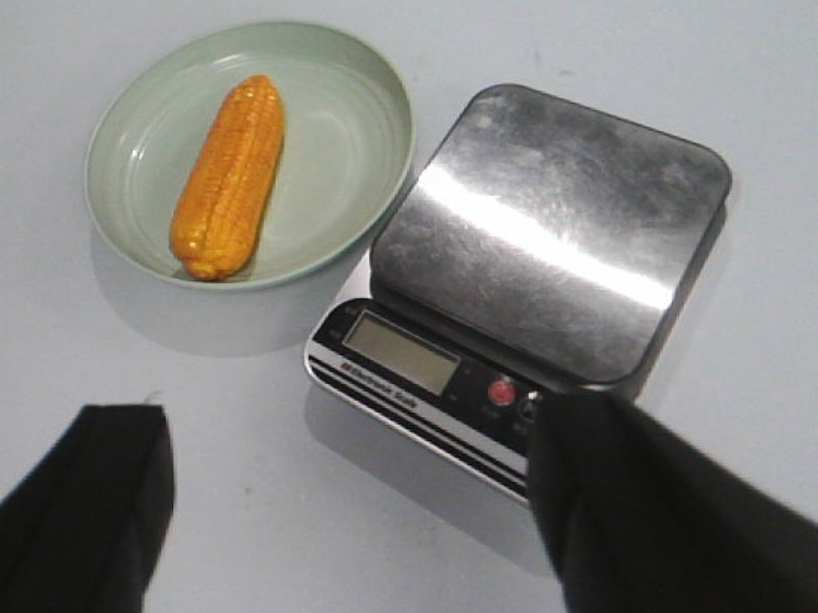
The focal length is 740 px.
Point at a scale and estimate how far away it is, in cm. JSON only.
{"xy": [529, 271], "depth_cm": 34.8}
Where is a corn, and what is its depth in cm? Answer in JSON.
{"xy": [219, 211], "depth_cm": 38.9}
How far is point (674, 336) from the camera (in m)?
0.362
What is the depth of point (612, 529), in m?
0.098
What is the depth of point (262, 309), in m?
0.406
